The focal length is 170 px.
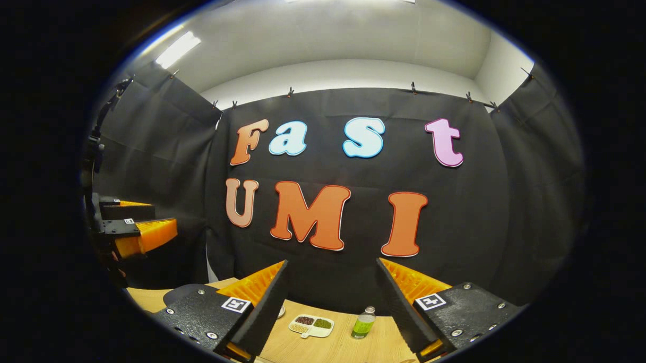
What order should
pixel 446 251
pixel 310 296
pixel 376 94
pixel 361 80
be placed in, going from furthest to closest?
pixel 361 80, pixel 376 94, pixel 310 296, pixel 446 251

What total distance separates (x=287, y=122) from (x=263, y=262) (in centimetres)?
86.1

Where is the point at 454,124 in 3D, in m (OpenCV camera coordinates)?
(0.631, -0.322, 0.595)

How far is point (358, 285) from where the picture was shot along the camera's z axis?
58.4 cm

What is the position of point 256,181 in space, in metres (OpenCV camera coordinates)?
(-0.351, -0.003, 0.842)

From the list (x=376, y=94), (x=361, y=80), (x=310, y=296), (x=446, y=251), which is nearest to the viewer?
(x=446, y=251)

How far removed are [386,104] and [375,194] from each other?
0.513m

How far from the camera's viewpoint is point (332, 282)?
622 mm

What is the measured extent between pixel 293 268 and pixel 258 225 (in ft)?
0.970

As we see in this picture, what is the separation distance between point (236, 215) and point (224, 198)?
173mm

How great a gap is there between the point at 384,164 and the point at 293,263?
0.645 meters

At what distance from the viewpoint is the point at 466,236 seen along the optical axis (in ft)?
1.567

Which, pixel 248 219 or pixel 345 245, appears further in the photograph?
pixel 248 219

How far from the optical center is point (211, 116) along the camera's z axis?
0.948 meters

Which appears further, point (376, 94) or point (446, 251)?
point (376, 94)

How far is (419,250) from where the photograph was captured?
21.45 inches

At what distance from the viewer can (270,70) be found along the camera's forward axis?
1.361 metres

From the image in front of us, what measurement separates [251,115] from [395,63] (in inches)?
47.88

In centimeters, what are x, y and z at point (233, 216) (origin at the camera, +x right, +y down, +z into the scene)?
(-50.6, 22.2, 84.8)

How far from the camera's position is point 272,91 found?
3.918 feet

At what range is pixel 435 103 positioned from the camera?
2.121 ft

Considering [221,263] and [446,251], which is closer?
[446,251]

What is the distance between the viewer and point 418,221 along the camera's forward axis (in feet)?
1.885
